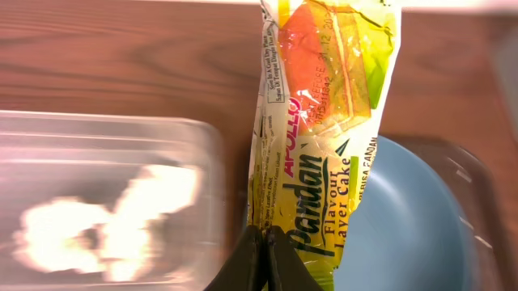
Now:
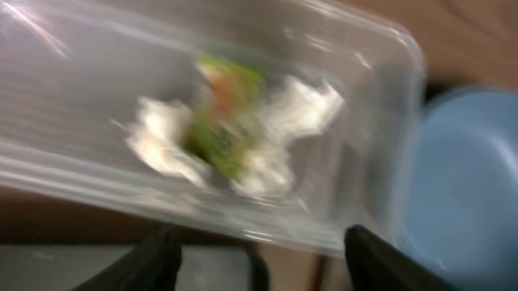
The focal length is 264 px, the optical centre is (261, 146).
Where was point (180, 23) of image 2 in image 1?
[52, 139]
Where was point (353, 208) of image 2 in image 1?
hidden
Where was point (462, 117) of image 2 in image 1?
hidden
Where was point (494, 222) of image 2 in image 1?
[386, 237]
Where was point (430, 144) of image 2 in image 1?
hidden
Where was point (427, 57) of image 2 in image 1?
hidden
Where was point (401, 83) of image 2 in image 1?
hidden
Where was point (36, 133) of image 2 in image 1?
out of view
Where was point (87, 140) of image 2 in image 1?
out of view
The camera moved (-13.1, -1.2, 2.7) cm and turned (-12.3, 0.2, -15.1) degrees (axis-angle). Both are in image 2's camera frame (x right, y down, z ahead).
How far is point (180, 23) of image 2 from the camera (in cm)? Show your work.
Match in image 1: (52, 139)
Lens distortion: small
Without the rotation = (52, 139) rotated by (12.3, -0.2, 15.1) degrees = (57, 23)
Parallax in x = 57 - 180 = -123 px
Pixels from centre = 57 - 261 = -204 px
Depth = (focal length * move right - pixels from centre * move ahead) / parallax = (264 * (-13.1) - (-204) * 2.7) / (-123) = (-3458.4 - (-550.8)) / (-123) = -2907.6 / (-123) = 23.6 cm
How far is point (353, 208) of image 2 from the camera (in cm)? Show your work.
Match in image 1: hidden, so can't triangulate
Depth ~ 24.6 cm
